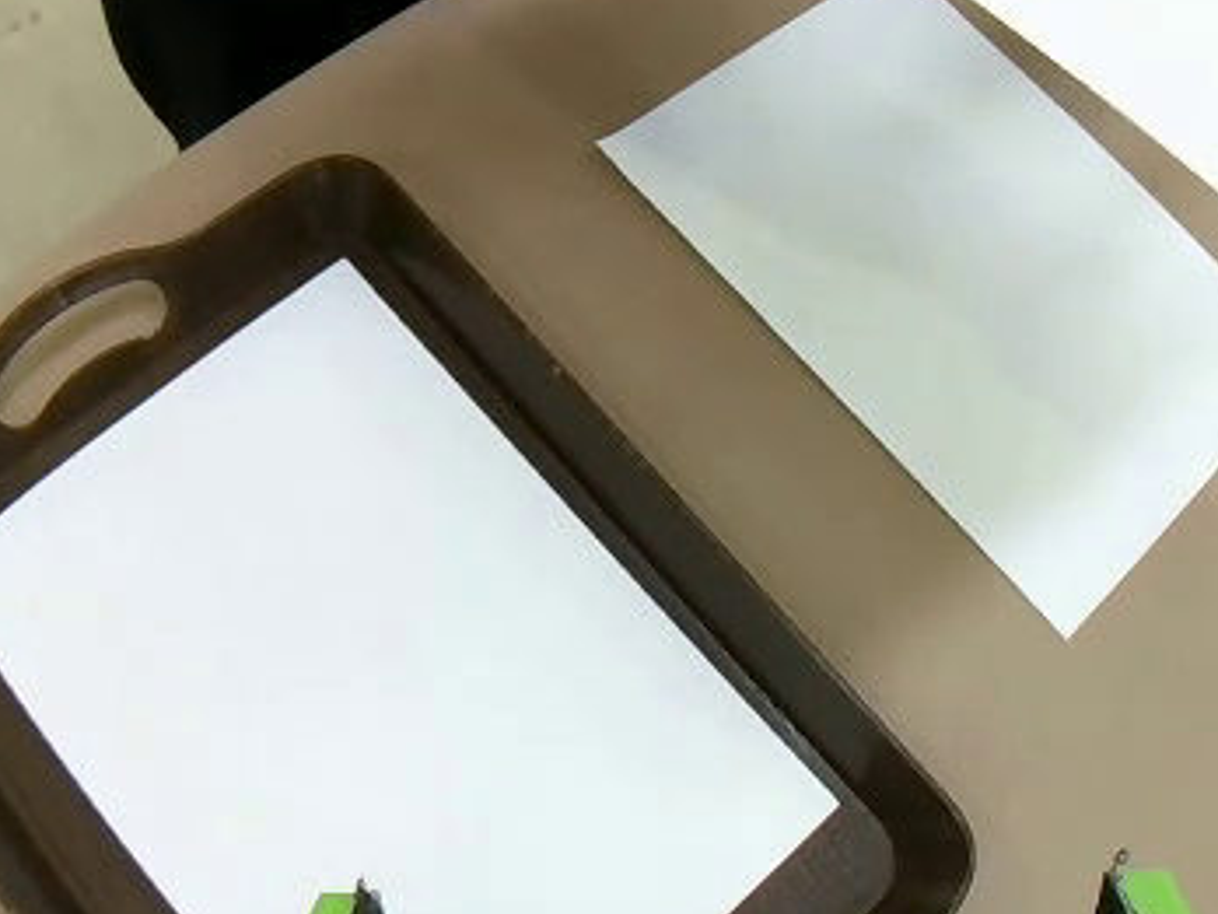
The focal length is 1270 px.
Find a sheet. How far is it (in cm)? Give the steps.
Position in the image: (911, 211)
Edge pixels: (757, 46), (1189, 501)
Size in the image = sqrt((1189 - 757)^2 + (501 - 46)^2) = 627 px
True size: about 29.4 cm
Depth = focal length * true size / size in the image = 1270 * 29.4 / 627 = 59.6 cm
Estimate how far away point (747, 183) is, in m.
0.55
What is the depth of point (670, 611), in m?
0.48
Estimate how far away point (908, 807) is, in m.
0.47
